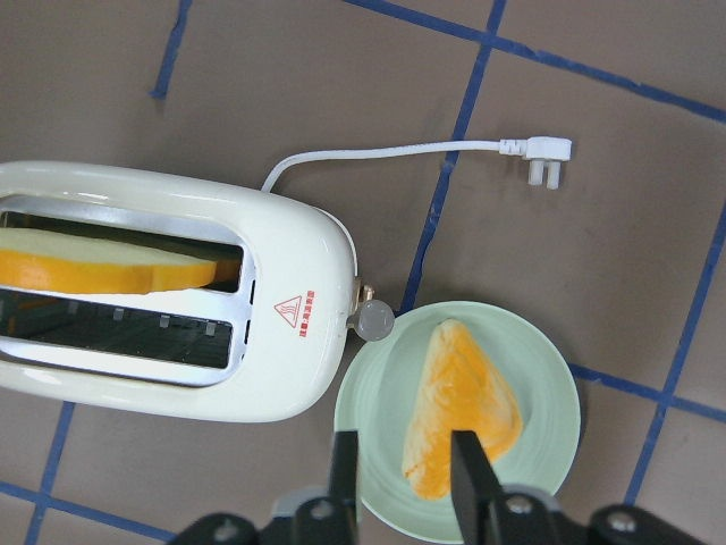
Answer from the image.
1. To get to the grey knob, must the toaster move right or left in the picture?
right
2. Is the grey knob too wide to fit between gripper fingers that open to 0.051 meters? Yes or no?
no
